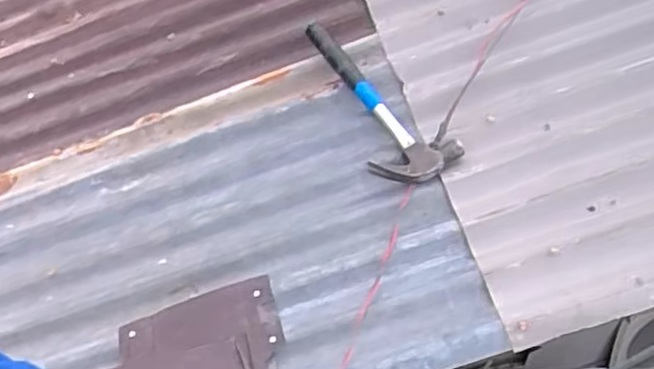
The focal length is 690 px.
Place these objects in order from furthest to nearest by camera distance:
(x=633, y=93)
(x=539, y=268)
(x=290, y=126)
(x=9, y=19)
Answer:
(x=9, y=19) > (x=290, y=126) > (x=633, y=93) > (x=539, y=268)

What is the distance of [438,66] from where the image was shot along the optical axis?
1092 mm

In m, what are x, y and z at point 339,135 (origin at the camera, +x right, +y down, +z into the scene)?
(0.020, -0.076, 1.078)

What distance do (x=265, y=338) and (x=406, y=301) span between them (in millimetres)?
198

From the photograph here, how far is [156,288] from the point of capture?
1031 millimetres

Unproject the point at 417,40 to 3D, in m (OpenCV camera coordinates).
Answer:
(0.149, -0.236, 1.133)

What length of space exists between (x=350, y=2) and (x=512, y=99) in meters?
0.358

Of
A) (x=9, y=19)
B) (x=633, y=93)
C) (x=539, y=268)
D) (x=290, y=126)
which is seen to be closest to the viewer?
(x=539, y=268)

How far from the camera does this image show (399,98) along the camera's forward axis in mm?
1096

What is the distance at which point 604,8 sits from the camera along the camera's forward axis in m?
1.082

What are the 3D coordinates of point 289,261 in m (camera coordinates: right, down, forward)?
(-0.054, 0.111, 1.003)

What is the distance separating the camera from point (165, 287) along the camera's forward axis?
3.361 ft

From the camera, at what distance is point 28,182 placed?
3.926 feet

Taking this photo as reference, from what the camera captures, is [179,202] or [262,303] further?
[179,202]

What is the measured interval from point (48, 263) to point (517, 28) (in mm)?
824

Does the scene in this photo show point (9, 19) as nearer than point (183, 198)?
No

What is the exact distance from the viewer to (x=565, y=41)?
1065 millimetres

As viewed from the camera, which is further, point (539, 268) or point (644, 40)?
point (644, 40)

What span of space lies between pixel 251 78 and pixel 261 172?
0.184 m

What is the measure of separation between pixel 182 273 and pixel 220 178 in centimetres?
16.5

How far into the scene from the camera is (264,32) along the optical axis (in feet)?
4.048

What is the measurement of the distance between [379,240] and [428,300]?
4.46 inches

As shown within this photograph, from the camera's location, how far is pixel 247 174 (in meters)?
1.098
